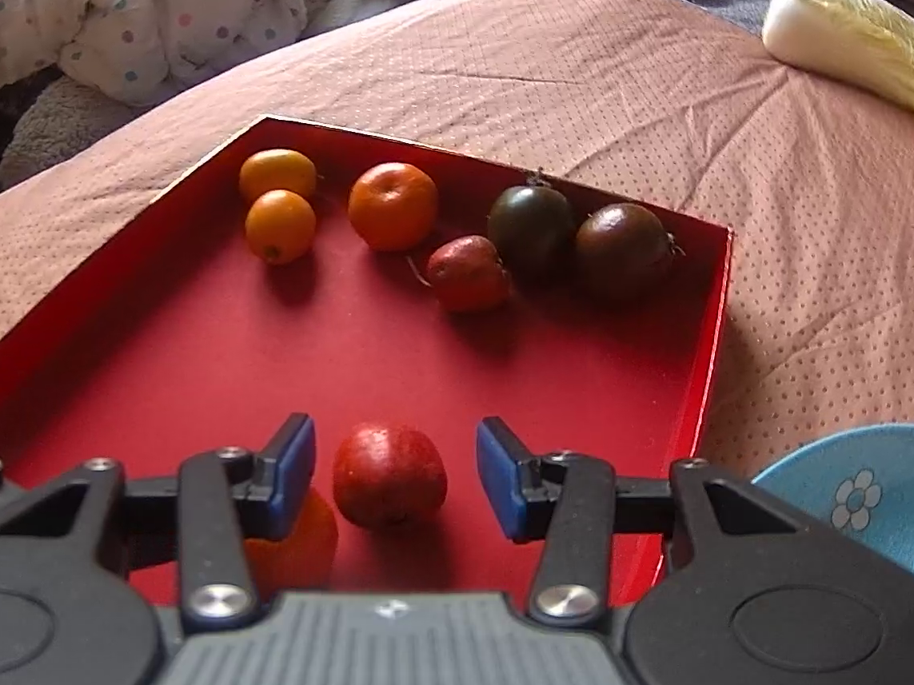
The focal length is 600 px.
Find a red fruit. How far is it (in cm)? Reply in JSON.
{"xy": [387, 470], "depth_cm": 16.3}
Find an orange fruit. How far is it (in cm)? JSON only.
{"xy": [392, 199], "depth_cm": 25.0}
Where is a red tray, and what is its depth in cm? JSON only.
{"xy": [174, 347], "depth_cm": 24.2}
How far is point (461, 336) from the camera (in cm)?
23.3
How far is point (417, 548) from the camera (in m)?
0.175
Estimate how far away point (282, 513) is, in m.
0.095
